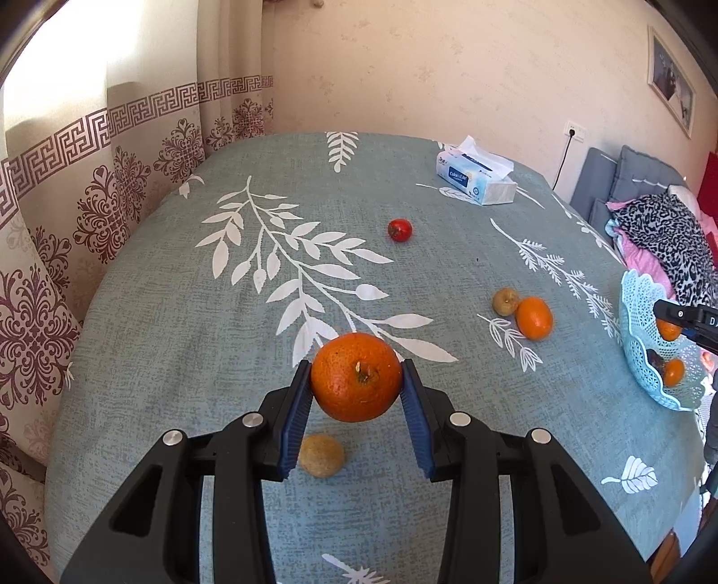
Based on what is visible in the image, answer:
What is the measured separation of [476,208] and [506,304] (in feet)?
0.679

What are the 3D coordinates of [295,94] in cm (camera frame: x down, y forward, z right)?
(-81.7, 88.1, -24.7)

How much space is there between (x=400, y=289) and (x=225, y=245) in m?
0.186

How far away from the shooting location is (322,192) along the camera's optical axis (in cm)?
36.0

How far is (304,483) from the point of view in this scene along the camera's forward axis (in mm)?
133

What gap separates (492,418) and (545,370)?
8.0cm

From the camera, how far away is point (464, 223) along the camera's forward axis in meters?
0.341

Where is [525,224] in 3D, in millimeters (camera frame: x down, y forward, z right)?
(-114, 368, 269)

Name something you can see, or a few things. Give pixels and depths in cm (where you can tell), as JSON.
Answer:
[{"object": "basket", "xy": [646, 359]}, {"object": "tan round fruit", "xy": [321, 454], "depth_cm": 13.0}, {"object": "small brown fruit", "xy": [505, 301], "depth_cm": 22.9}, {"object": "orange", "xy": [533, 318], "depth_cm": 20.9}, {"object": "tissue box", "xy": [476, 178], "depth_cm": 37.3}, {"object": "table", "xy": [179, 314], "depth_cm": 20.0}]

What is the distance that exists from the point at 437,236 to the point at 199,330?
0.894ft

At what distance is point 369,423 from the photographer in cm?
16.4

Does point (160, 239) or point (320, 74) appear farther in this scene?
point (320, 74)

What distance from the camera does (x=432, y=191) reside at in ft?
1.303

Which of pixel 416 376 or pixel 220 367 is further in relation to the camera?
pixel 220 367

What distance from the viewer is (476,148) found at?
0.415 metres

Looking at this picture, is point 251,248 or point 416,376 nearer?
point 416,376

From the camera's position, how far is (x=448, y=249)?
30.3cm

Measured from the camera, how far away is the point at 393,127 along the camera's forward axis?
3.320 feet
